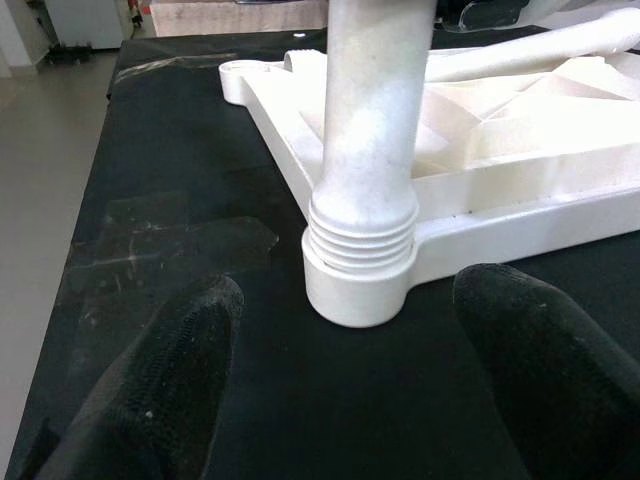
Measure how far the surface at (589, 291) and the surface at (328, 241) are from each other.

From the surface at (589, 291) to the surface at (328, 241) it is 0.150 metres.

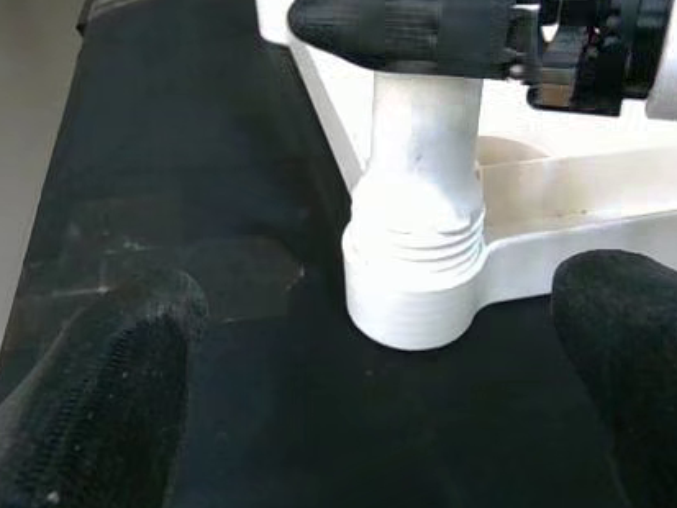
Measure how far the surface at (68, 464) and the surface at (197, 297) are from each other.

From the surface at (68, 464) to the surface at (197, 297) it is 0.038 metres.

